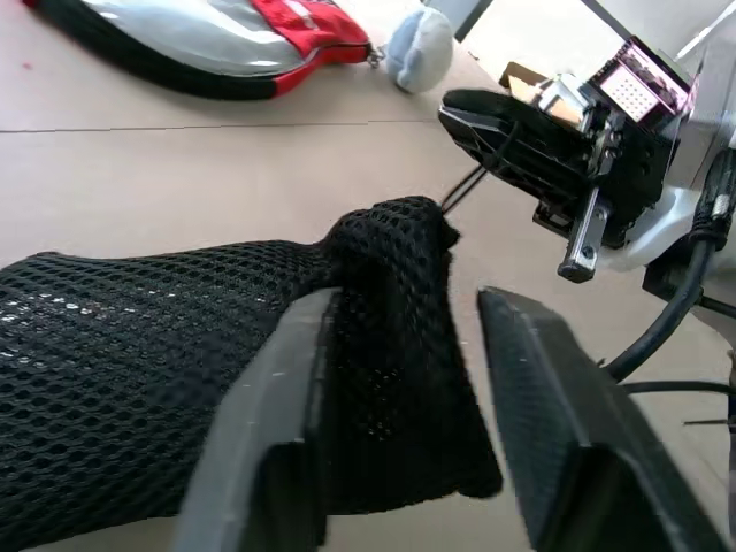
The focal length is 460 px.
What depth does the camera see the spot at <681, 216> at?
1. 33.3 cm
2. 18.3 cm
2. 18.3 cm
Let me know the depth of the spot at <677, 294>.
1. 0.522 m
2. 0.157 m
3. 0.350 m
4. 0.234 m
2. 0.157 m
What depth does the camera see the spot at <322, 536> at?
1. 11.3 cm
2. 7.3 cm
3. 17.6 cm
2. 7.3 cm
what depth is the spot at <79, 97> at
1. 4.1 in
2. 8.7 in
2. 8.7 in
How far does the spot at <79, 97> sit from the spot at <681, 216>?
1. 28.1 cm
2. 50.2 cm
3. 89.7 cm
1. 28.1 cm
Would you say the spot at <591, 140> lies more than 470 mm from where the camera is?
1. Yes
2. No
2. No
